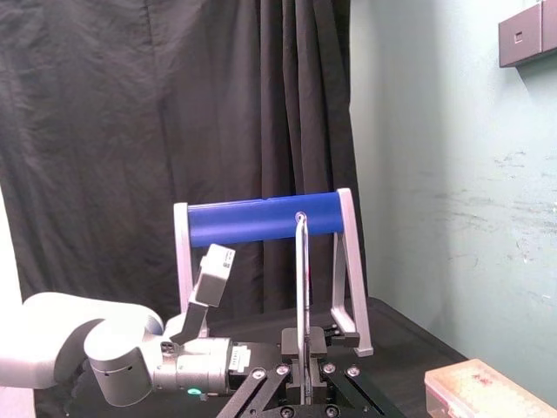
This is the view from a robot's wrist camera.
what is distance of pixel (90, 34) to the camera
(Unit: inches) 48 in
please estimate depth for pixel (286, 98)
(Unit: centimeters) 101 cm
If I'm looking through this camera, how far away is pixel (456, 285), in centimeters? 93 cm
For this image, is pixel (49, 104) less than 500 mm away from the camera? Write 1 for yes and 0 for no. 0
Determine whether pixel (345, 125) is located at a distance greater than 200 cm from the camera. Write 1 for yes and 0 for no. 0
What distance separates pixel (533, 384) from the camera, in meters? 0.74 m
